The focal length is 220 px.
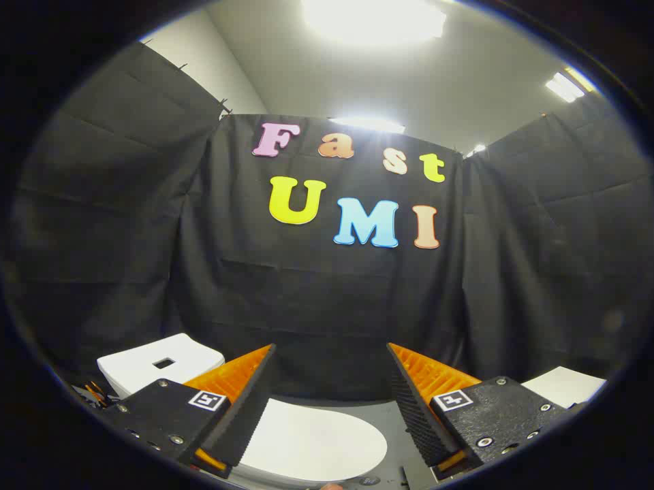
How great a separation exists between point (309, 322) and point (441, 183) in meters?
1.281

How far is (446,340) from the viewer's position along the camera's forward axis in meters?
1.061

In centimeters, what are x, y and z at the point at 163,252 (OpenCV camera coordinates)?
(-84.8, 3.1, 93.7)

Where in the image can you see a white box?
(162, 365)

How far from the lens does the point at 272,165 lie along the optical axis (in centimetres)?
122.0

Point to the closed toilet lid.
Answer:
[311, 442]

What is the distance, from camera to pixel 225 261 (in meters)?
1.084

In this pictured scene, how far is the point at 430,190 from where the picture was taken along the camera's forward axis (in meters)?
1.283

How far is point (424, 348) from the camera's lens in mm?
1109

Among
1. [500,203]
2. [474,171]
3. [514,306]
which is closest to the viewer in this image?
[514,306]

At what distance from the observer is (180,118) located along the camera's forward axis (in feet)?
2.844

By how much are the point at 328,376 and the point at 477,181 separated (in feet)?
5.376

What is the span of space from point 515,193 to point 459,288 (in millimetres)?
702

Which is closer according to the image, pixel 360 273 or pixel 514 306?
pixel 514 306

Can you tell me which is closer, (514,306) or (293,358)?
(514,306)

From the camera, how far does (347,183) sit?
4.061 ft

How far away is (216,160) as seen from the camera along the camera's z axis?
111.7cm

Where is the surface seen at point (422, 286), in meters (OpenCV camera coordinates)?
(0.542, 0.266, 1.168)

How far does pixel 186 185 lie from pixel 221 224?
14.35 inches
